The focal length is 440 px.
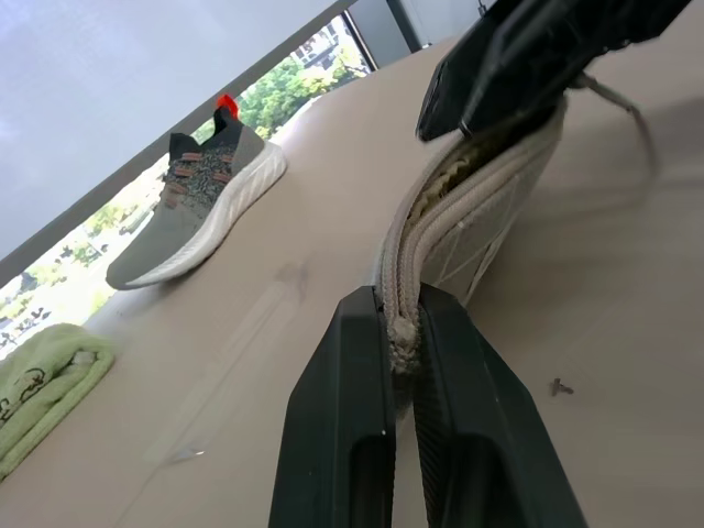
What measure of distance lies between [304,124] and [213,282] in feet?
1.198

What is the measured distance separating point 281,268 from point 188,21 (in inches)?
32.24

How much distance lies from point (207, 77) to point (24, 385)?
0.785m

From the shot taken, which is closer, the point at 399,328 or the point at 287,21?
the point at 399,328

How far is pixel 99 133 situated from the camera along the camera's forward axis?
77.5 cm

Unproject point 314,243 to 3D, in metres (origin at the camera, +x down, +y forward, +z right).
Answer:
(-0.020, 0.352, -0.029)

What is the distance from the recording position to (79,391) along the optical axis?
38.8cm

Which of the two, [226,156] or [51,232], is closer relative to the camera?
[226,156]

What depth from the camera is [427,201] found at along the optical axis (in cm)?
10.3

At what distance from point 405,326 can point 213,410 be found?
0.224 metres

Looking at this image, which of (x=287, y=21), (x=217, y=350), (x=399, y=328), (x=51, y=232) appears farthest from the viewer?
(x=287, y=21)

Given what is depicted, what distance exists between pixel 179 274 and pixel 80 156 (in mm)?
453

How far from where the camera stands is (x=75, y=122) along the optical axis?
0.742 meters

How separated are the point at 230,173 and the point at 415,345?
44.0cm

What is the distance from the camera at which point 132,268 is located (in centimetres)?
45.3

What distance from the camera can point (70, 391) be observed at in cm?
38.6

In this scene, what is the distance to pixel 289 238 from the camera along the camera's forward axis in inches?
15.24

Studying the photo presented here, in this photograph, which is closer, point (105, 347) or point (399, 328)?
point (399, 328)

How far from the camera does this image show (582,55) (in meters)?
0.118

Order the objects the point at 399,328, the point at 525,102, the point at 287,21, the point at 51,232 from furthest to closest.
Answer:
1. the point at 287,21
2. the point at 51,232
3. the point at 525,102
4. the point at 399,328

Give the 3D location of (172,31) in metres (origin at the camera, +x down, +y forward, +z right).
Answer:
(-0.491, 0.883, -0.365)

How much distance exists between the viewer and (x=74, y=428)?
0.360 m

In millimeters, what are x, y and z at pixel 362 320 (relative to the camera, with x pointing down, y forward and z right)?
(9, 75, 2)
